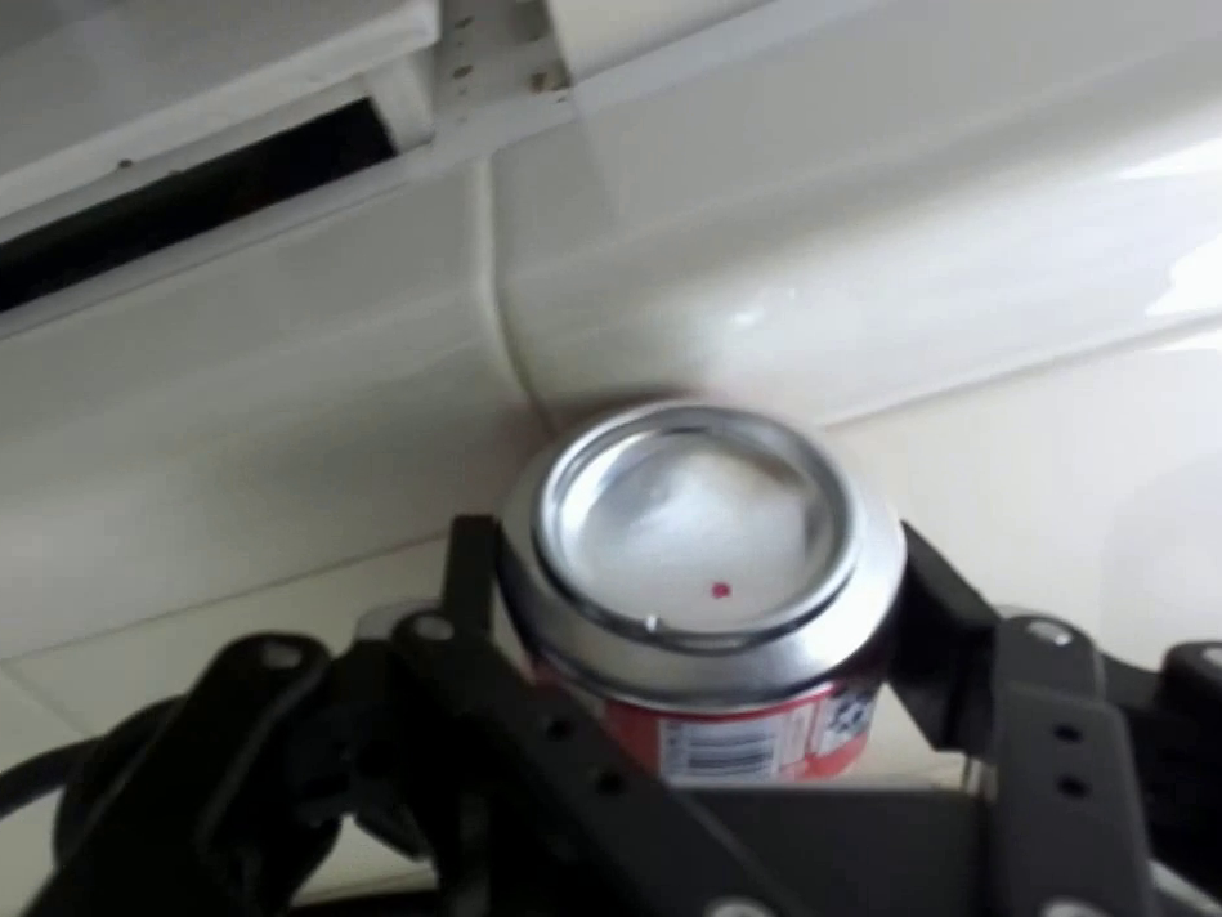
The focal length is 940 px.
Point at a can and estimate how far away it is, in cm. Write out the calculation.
Pixel: (705, 555)
Edge pixels: (499, 556), (888, 631)
Span in pixels = √((888 - 499)² + (631 - 556)²) = 396 px
Real span ≈ 5.9 cm
Distance = focal length · real span / span in pixels = 940 · 5.9 / 396 = 14.0 cm
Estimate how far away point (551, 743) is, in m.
0.093
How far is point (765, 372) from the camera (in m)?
0.173
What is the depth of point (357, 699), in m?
0.115
